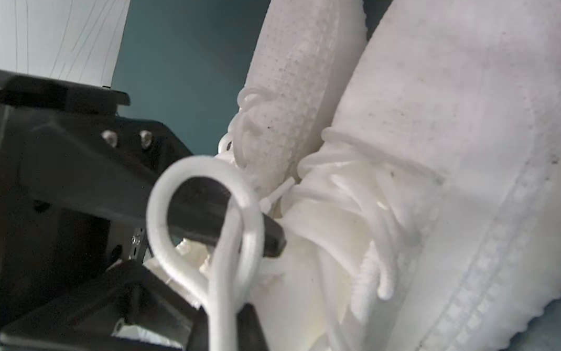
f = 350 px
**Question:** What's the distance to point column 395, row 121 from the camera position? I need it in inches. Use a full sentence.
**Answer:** In camera coordinates, point column 395, row 121 has a depth of 5.9 inches.

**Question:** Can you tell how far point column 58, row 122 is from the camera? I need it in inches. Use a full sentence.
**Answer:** In this image, the depth of point column 58, row 122 is roughly 3.8 inches.

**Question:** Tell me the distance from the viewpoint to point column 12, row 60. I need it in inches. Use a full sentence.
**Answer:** The estimated depth of point column 12, row 60 from the camera is 22.3 inches.

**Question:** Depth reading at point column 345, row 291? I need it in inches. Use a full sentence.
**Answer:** The camera is separated from point column 345, row 291 by 5.3 inches.

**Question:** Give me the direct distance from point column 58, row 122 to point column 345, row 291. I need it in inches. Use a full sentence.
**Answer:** In the real scene, point column 58, row 122 and point column 345, row 291 are separated by 4.3 inches, point to point.

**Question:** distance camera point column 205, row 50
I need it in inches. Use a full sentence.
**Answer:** From where the picture was taken, point column 205, row 50 is about 13.8 inches away.

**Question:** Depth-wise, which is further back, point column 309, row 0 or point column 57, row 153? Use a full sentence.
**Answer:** Comparing point column 309, row 0 with point column 57, row 153, the object at greater depth is point column 309, row 0.

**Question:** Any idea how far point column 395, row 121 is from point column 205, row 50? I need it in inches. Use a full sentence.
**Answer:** A straight line from point column 395, row 121 to point column 205, row 50 would be 10.1 inches long.

